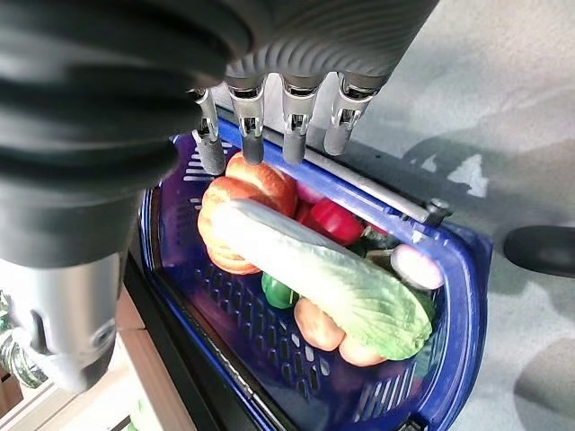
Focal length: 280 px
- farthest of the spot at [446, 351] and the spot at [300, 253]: the spot at [300, 253]
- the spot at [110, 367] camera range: 469 millimeters
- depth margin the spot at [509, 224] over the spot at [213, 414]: 124 millimeters
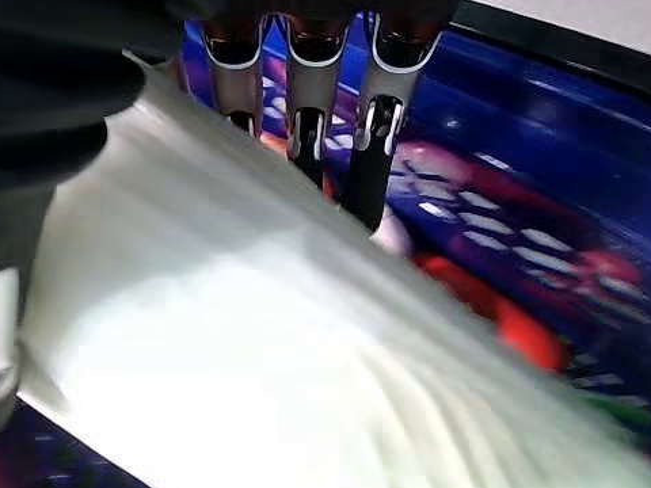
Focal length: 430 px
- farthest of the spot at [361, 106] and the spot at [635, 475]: the spot at [361, 106]
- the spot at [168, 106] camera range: 85 millimeters
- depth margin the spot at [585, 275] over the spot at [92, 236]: 103 millimeters
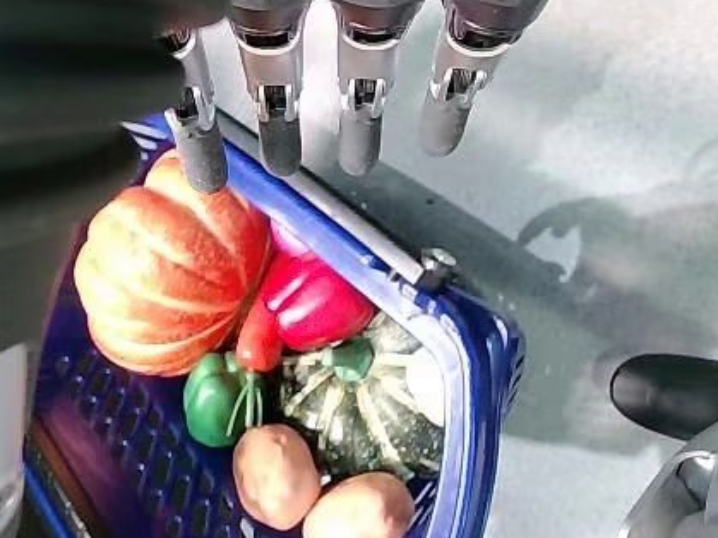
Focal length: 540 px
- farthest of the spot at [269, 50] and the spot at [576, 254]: the spot at [576, 254]
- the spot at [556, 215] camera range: 626 millimeters
